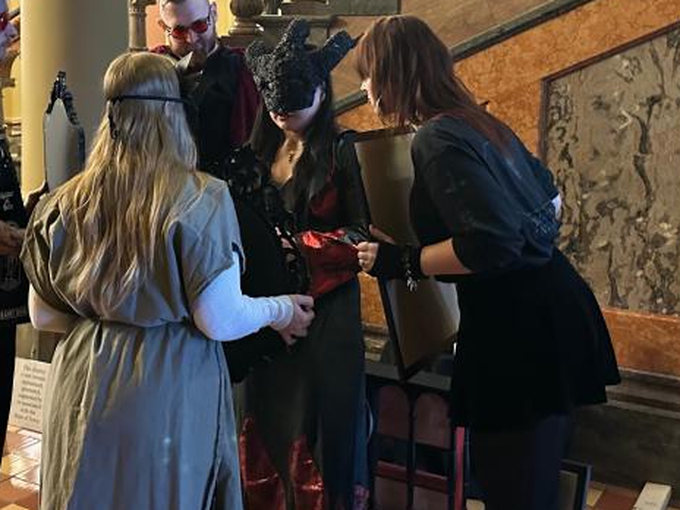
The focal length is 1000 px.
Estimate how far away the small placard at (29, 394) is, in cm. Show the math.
Edge pixels: (33, 359), (23, 430)
Real size ≈ 27.5 cm
Size in pixels = √((33 - 23)² + (430 - 359)²) = 72 px
Depth = focal length · real size / size in pixels = 1000 · 27.5 / 72 = 381.9 cm
